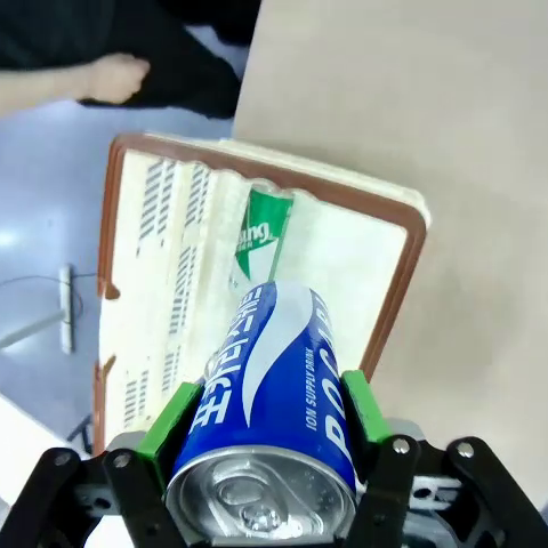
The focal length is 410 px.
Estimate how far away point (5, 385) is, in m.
2.450
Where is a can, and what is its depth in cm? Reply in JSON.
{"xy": [268, 202], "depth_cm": 44.0}
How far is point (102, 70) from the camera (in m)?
0.542
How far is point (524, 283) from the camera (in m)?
0.412
